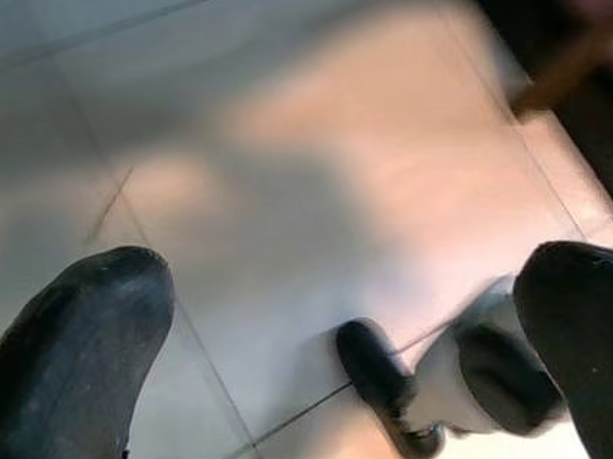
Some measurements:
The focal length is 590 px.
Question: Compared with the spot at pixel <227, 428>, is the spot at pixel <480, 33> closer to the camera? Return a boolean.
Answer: False

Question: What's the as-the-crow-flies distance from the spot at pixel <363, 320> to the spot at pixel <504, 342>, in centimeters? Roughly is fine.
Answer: 38 centimeters.

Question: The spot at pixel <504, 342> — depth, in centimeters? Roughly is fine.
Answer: 37 centimeters.

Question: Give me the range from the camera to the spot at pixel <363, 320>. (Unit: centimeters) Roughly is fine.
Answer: 74 centimeters.

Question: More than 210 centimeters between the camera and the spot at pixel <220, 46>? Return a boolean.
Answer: False

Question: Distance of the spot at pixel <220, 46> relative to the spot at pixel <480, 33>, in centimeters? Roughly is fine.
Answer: 41 centimeters.

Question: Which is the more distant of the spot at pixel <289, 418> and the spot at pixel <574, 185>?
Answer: The spot at pixel <574, 185>.

